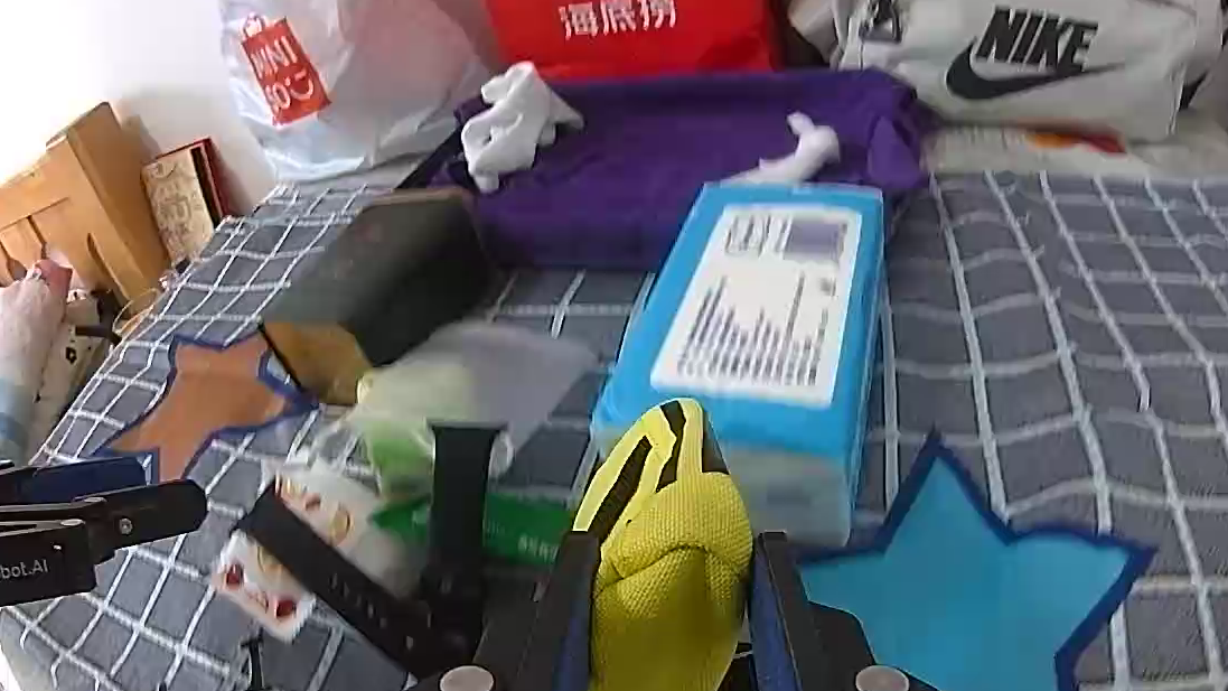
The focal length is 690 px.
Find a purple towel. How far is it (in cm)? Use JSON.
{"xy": [656, 158], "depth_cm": 47.4}
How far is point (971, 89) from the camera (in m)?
0.436
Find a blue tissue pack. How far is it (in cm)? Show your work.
Location: (756, 325)
Opposite edges: (623, 341), (872, 370)
Size in the image = √((872 - 623)² + (370 - 341)²) = 251 px
True size ≈ 9.2 cm
Distance = focal length · true size / size in the image = 690 · 9.2 / 251 = 25.3 cm
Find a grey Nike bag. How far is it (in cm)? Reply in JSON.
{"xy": [1010, 21], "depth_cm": 39.7}
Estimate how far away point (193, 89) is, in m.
0.717
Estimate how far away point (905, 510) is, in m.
0.249
